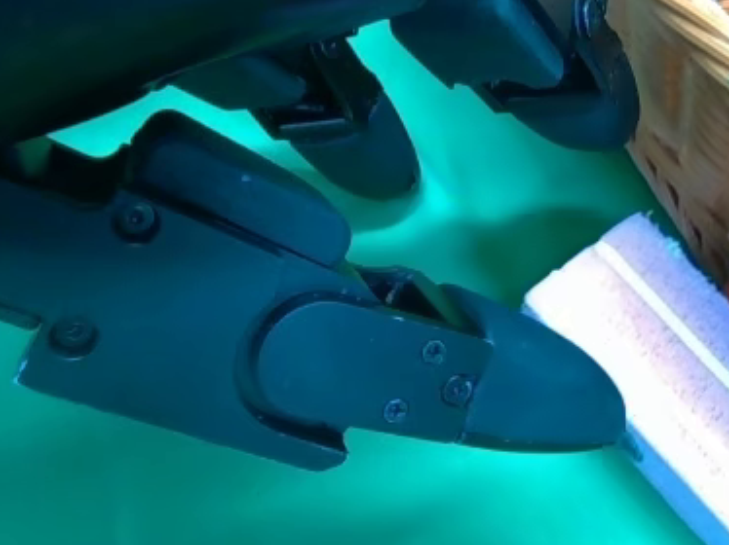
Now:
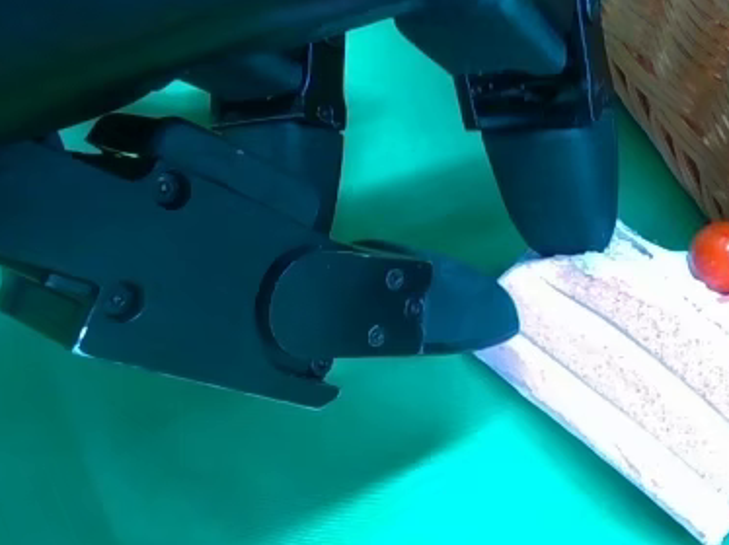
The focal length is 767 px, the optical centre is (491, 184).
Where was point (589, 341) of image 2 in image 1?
hidden
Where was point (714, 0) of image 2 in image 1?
[718, 106]
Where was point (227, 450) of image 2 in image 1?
[227, 534]
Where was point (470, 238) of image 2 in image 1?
hidden
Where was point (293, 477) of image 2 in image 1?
out of view
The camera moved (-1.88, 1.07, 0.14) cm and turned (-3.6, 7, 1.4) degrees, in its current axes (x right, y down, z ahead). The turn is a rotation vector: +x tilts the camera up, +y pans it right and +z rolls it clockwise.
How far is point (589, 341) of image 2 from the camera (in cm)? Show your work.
In image 1: hidden, so can't triangulate
Estimated depth ≈ 16.7 cm
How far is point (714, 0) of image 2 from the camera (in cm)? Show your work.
In image 1: (718, 106)
Lens distortion: small
Without the rotation = (718, 106) rotated by (3.6, -7, -1.4) degrees = (618, 55)
Disparity in x = 618 - 714 = -96 px
Pixels from centre = 618 - 491 = 127 px
Depth = (focal length * move right - pixels from centre * move ahead) / disparity = (767 * (-1.88) - 127 * 0.14) / (-96) = (-1441.96 - 17.78) / (-96) = -1459.74 / (-96) = 15.2 cm
